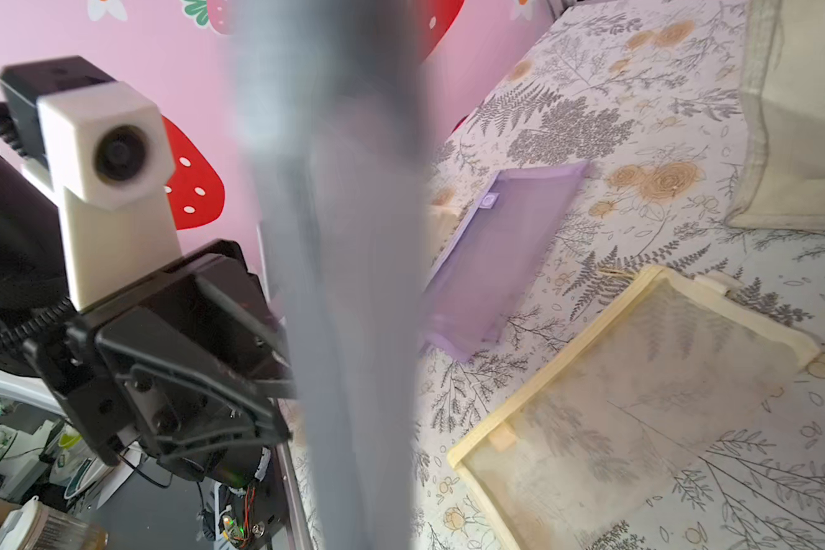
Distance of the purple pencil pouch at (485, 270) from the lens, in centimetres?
45.2 centimetres

